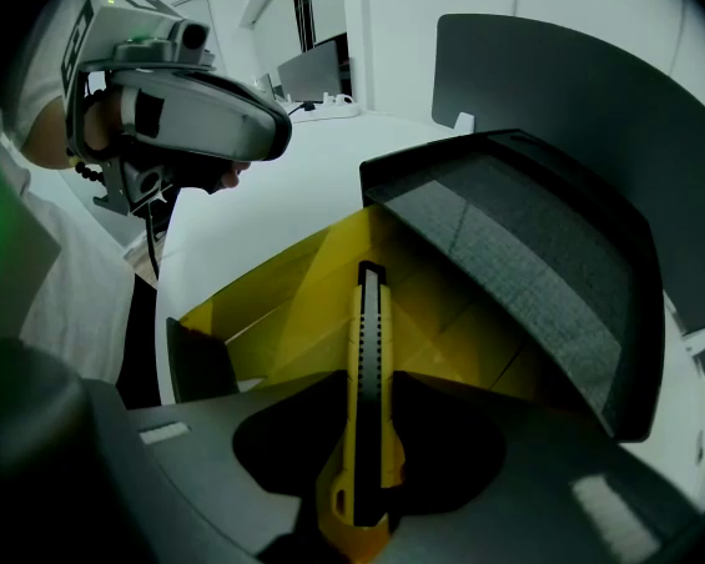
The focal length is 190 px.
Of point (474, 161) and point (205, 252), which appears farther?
point (205, 252)

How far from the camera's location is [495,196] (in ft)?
0.34

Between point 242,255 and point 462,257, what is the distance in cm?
20.0

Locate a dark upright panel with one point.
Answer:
(569, 89)

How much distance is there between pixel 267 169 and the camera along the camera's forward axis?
30.1cm

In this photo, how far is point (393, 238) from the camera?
0.16m

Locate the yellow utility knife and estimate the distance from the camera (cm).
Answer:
(369, 327), 11.3 cm

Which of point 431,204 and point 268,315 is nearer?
point 431,204

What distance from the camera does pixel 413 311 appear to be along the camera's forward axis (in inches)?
5.08

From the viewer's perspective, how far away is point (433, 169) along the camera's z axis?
12.8cm

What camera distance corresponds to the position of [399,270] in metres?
0.15

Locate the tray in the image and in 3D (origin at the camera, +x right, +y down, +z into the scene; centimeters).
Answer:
(281,301), at (-5.6, 1.5, 14.5)

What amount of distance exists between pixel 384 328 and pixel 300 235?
13.1 centimetres

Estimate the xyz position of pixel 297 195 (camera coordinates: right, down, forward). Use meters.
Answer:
(-0.073, -0.113, 0.232)

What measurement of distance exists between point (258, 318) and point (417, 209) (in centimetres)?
14.0

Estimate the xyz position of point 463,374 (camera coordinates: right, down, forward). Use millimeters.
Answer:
(70, 60, 102)

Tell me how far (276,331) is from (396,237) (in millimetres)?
125

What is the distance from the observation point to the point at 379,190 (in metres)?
0.12

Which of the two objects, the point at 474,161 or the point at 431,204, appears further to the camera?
the point at 474,161

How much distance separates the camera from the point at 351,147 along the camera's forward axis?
0.993 ft
